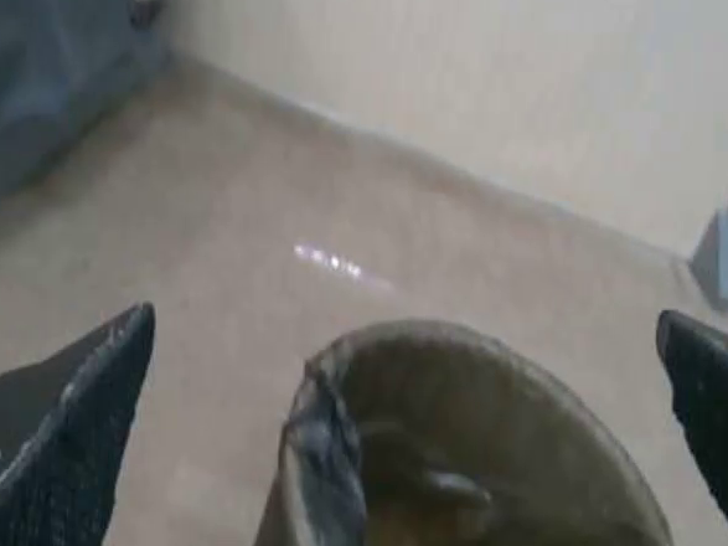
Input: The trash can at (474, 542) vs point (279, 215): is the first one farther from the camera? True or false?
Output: False.
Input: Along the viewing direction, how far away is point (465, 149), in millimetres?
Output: 1308 millimetres or so.
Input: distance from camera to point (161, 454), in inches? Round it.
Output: I'd estimate 25 inches.
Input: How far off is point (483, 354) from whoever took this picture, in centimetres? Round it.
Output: I'd estimate 46 centimetres.
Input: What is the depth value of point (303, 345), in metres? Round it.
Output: Somewhere near 0.81 metres.
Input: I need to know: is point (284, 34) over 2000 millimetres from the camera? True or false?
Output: False.
